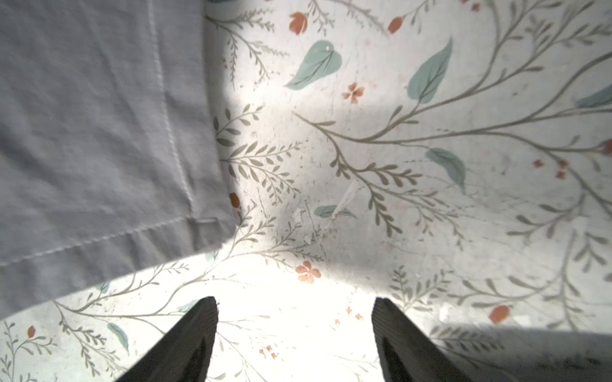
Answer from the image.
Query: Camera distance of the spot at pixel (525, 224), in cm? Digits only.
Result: 10.9
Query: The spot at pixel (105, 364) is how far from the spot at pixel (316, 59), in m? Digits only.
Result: 0.261
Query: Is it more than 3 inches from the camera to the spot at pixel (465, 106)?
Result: yes
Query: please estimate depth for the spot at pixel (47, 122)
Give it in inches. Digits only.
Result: 3.9
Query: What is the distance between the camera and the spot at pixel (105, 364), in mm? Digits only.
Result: 169
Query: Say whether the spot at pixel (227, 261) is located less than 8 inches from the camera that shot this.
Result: yes
